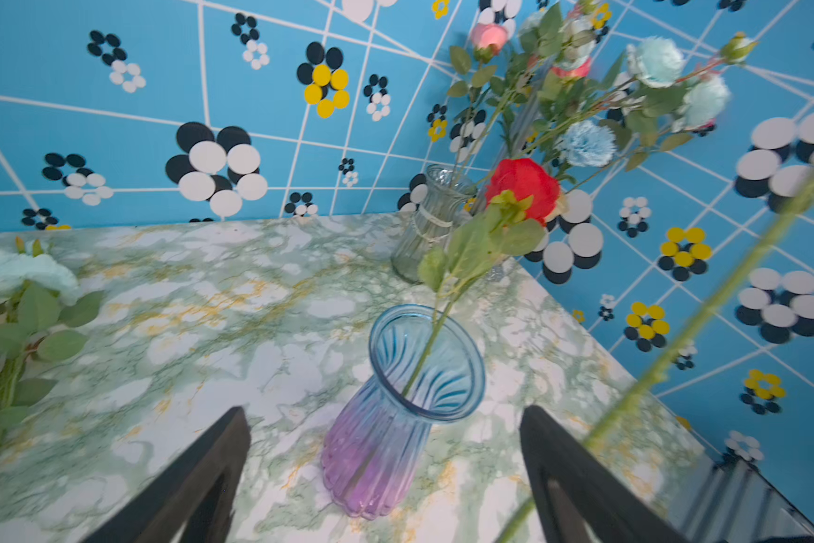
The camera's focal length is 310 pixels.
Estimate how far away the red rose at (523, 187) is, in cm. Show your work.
Actual size ≈ 7.3 cm
Edges: (492, 176), (557, 200)
Size in pixels = √((557 - 492)² + (200 - 176)²) = 69 px
Distance = focal length × actual size / size in pixels = 310 × 7.3 / 69 = 32.8 cm
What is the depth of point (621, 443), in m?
0.53
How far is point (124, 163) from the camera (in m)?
0.49
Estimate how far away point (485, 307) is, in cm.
68.1
